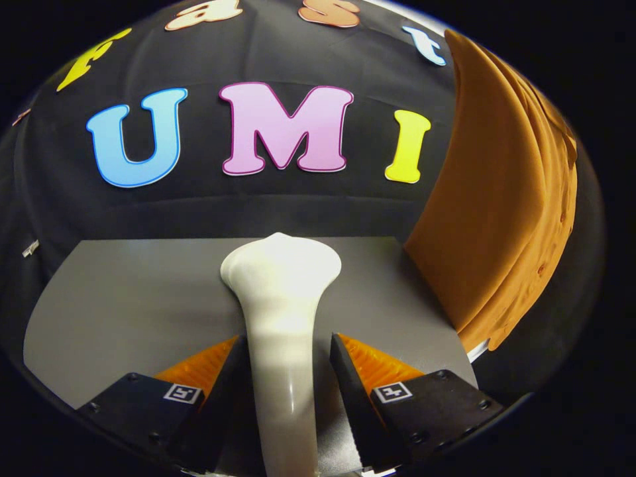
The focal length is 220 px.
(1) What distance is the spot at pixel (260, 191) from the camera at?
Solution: 60.6 cm
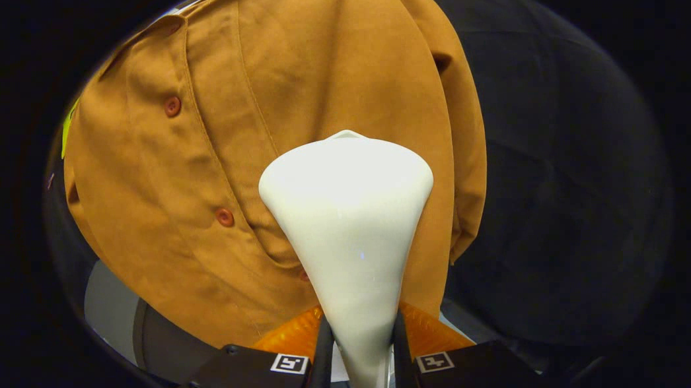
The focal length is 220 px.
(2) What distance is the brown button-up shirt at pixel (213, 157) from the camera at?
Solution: 13.4 cm
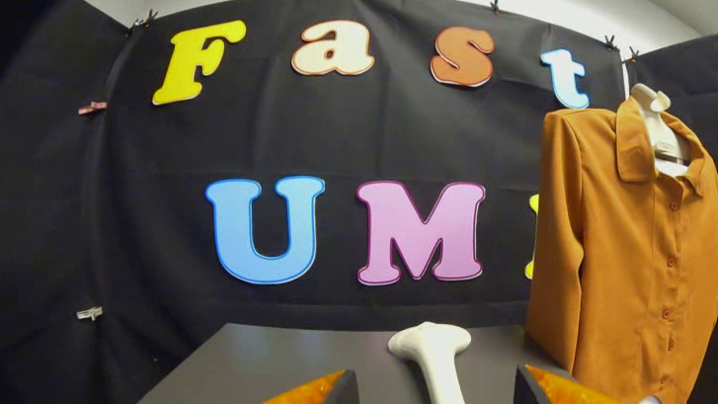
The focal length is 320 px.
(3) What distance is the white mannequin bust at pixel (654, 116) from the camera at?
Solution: 36.3 cm
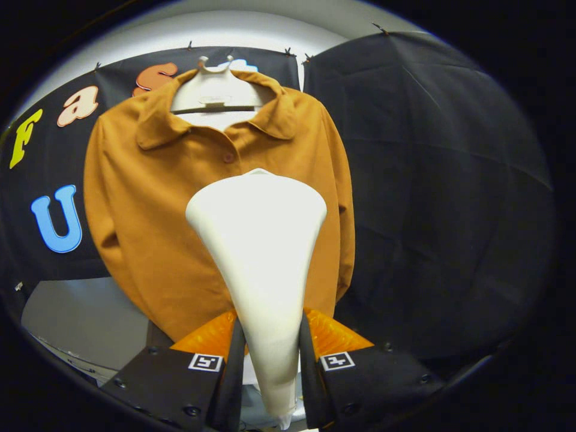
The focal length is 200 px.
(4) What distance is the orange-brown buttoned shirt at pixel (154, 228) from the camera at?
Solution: 23.3 cm
